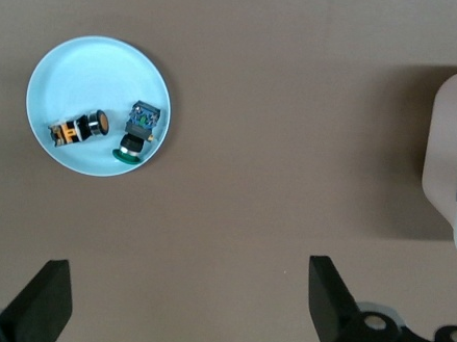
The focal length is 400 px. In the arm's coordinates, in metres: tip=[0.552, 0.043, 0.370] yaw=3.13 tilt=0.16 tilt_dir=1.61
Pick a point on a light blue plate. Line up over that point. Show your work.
Light blue plate: at (91, 74)
Where the gripper would land: (207, 88)
Gap right in the image ≈ -0.151 m
Gap up in the image ≈ 0.022 m
Image right, in the arm's axes = (cos(yaw), sin(yaw)) = (cos(3.13), sin(3.13)) = (-1.000, 0.012)
Image up, in the arm's axes = (-sin(yaw), cos(yaw)) = (-0.012, -1.000)
Move = gap right × image right + gap up × image up = -0.151 × (-1.000, 0.012) + 0.022 × (-0.012, -1.000) = (0.151, -0.024) m
Target = tip + move = (0.552, 0.043) + (0.151, -0.024) = (0.703, 0.019) m
Length of the move = √(0.151² + (-0.024)²) = 0.153 m
Lined up before moving (within 0.02 m)? 0.153 ≥ 0.02, so no
